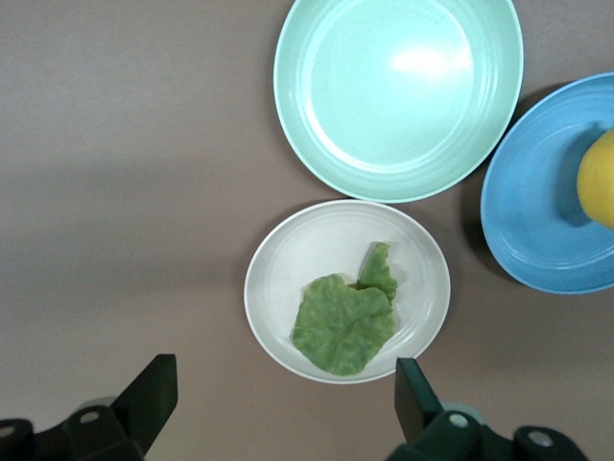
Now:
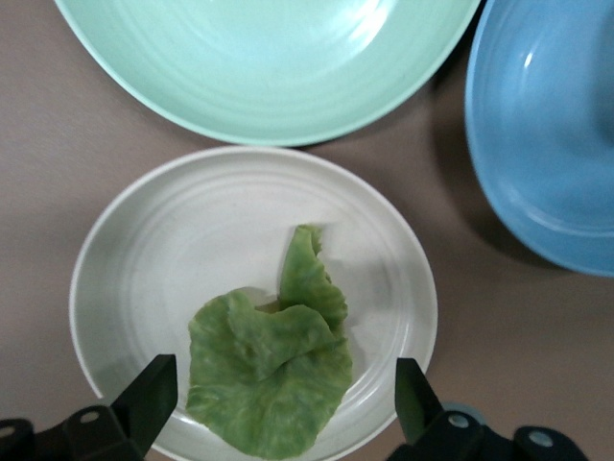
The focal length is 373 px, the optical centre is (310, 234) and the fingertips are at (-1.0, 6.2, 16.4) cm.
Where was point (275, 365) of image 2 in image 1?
[353, 319]
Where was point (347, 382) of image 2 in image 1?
[390, 335]
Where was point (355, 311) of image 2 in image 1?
[400, 294]
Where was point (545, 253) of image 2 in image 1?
[513, 274]
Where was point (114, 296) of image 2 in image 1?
[264, 270]
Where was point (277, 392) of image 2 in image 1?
[346, 336]
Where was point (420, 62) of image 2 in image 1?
[461, 166]
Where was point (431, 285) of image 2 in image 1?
[448, 285]
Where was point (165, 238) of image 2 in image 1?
[298, 240]
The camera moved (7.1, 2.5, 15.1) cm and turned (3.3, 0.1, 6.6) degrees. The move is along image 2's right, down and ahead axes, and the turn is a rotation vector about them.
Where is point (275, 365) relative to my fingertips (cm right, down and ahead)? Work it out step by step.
In image 1: (353, 319)
Lens distortion: small
With the camera's turn undone = (353, 319) rotated by (-3.3, -0.1, -6.6) degrees = (364, 336)
Shift in x = 364 - 275 = 89 px
Pixels from centre = 364 - 310 = 54 px
Depth = (focal length · move right - pixels from centre · move ahead) / shift = (373 · 7.1 - 54 · 15.1) / 89 = (2648.3 - 815.4) / 89 = 1832.9 / 89 = 20.6 cm
Right of the camera = (x - centre x) · depth / focal length = (275 - 310) · 20.6 / 373 = -1.9 cm
Down from the camera = (y - centre y) · depth / focal length = (365 - 234) · 20.6 / 373 = 7.2 cm
Offset = (right, down, depth) - fingertips = (-1.9, 7.2, 20.6) - (-1.0, 6.2, 16.4) = (-0.9, 1.0, 4.2) cm
Would the fingertips close on that exact spot? no
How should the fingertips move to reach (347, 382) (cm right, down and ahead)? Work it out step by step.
In image 1: (390, 335)
Lens distortion: small
With the camera's turn undone = (390, 335) rotated by (-3.3, -0.1, -6.6) degrees = (403, 348)
Shift in x = 403 - 347 = 56 px
Pixels from centre = 403 - 310 = 93 px
Depth = (focal length · move right - pixels from centre · move ahead) / shift = (373 · 7.1 - 93 · 15.1) / 56 = (2648.3 - 1404.3) / 56 = 1244 / 56 = 22.2 cm
Right of the camera = (x - centre x) · depth / focal length = (347 - 310) · 22.2 / 373 = 2.2 cm
Down from the camera = (y - centre y) · depth / focal length = (382 - 234) · 22.2 / 373 = 8.8 cm
Offset = (right, down, depth) - fingertips = (2.2, 8.8, 22.2) - (-1.0, 6.2, 16.4) = (3.2, 2.6, 5.8) cm
Would the fingertips close on that exact spot? no
